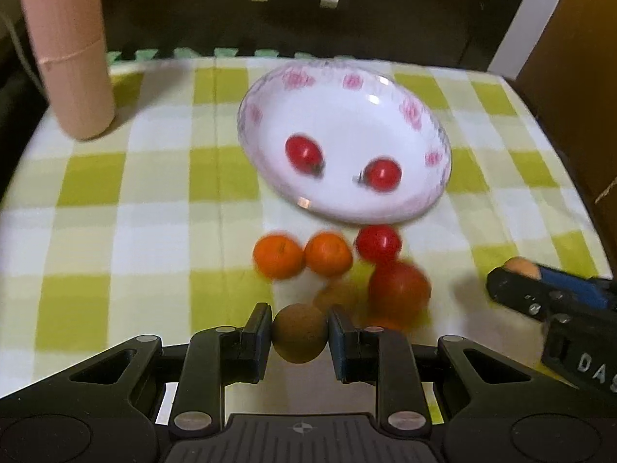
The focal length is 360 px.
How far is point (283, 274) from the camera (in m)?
0.232
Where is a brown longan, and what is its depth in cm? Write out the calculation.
Position in the image: (299, 333)
Opposite edges: (300, 303), (300, 364)
Size in the image = 364 - 303 = 61 px
Physical size ≈ 2.5 cm
Distance from the camera = focal length * physical size / size in the image = 360 * 2.5 / 61 = 14.8 cm
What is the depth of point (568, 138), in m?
0.688
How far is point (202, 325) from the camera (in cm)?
21.6
